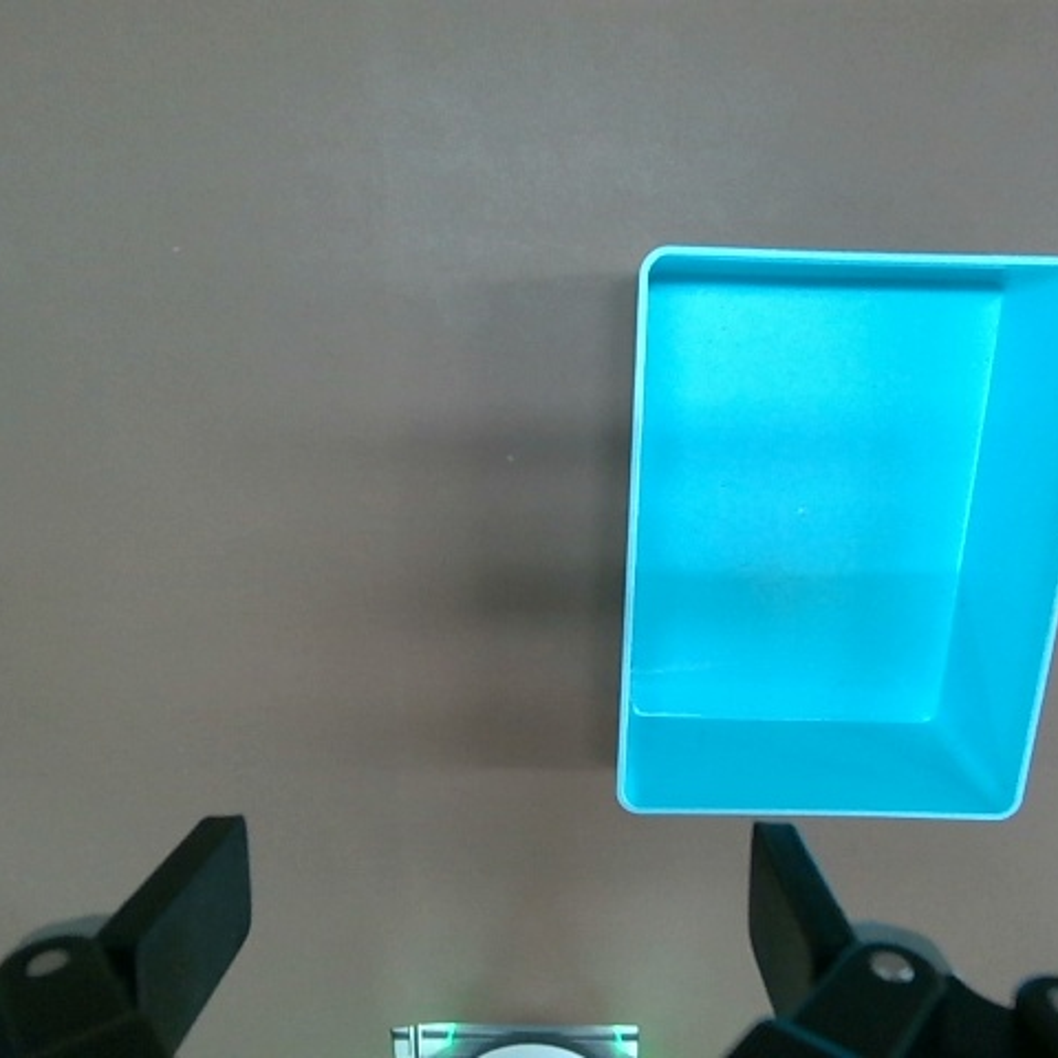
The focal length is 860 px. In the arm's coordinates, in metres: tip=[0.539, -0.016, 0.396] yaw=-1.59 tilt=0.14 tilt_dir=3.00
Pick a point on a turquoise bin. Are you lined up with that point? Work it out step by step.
Turquoise bin: at (865, 424)
Going straight down, the gripper lands at: (552, 471)
Gap right in the image ≈ 0.198 m
Gap up in the image ≈ 0.030 m
Image right, in the arm's axes = (cos(yaw), sin(yaw)) = (cos(-1.59), sin(-1.59)) = (-0.019, -1.000)
Image up, in the arm's axes = (-sin(yaw), cos(yaw)) = (1.000, -0.019)
Move = gap right × image right + gap up × image up = 0.198 × (-0.019, -1.000) + 0.030 × (1.000, -0.019) = (0.026, -0.199) m
Goal = tip + move = (0.539, -0.016) + (0.026, -0.199) = (0.565, -0.215) m
Distance to move = √(0.026² + (-0.199)²) = 0.201 m
Lined up (within 0.02 m)? 0.201 ≥ 0.02, so no
